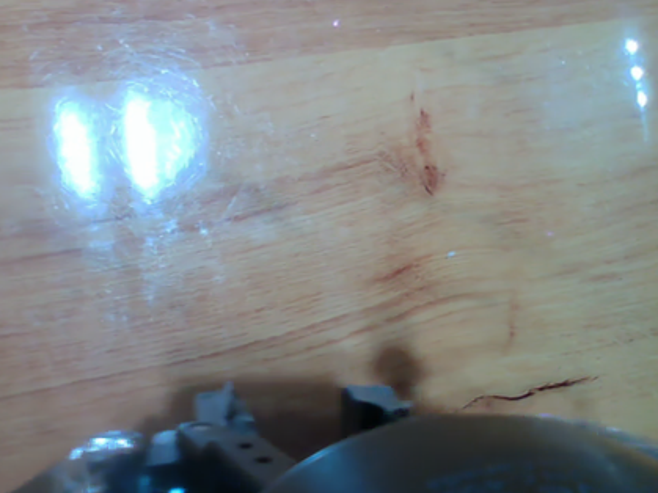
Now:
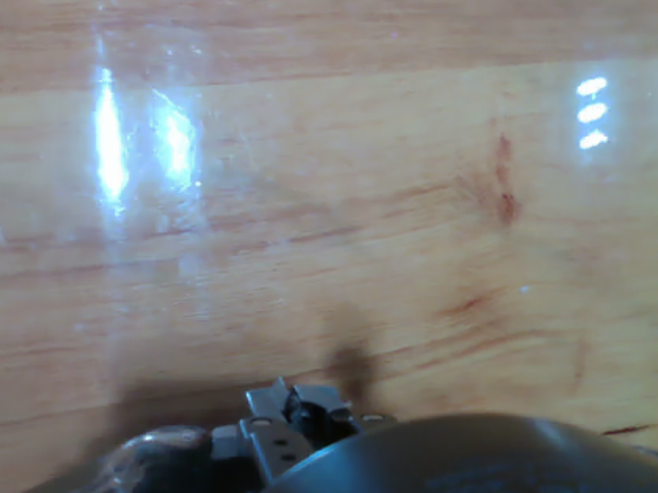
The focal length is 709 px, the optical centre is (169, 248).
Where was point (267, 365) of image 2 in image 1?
[210, 339]
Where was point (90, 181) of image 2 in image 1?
[31, 174]
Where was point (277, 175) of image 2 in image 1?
[205, 160]
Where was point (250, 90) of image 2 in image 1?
[175, 81]
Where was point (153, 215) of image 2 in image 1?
[92, 203]
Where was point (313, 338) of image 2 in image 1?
[247, 313]
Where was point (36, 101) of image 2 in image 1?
out of view
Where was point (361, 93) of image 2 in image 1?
[285, 75]
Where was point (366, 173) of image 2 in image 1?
[293, 153]
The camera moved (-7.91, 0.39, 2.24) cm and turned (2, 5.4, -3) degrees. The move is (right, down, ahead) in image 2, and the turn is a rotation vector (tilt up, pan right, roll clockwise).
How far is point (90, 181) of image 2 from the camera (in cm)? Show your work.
Same point in image 1: (31, 174)
Lens distortion: small
Without the rotation = (31, 174) rotated by (-2, -5.4, 3) degrees = (-36, 189)
Disparity in x = -36 - 90 = -126 px
Pixels from centre = -36 - 169 = -205 px
Depth = (focal length · move right - pixels from centre · move ahead) / disparity = (709 · (-7.91) - (-205) · 2.24) / (-126) = (-5608.19 - (-459.2)) / (-126) = -5148.99 / (-126) = 40.9 cm
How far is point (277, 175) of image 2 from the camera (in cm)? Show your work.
Same point in image 1: (205, 160)
Lens distortion: small
Without the rotation = (205, 160) rotated by (-2, -5.4, 3) degrees = (142, 185)
Disparity in x = 142 - 277 = -135 px
Pixels from centre = 142 - 169 = -27 px
Depth = (focal length · move right - pixels from centre · move ahead) / disparity = (709 · (-7.91) - (-27) · 2.24) / (-135) = (-5608.19 - (-60.48)) / (-135) = -5547.71 / (-135) = 41.1 cm
